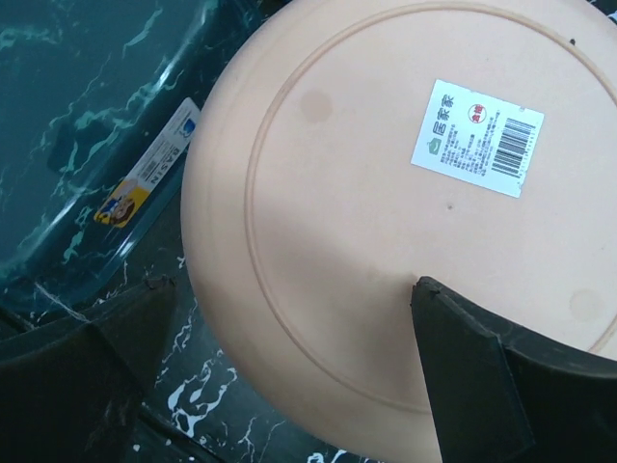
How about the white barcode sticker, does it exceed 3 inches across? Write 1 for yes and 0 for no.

0

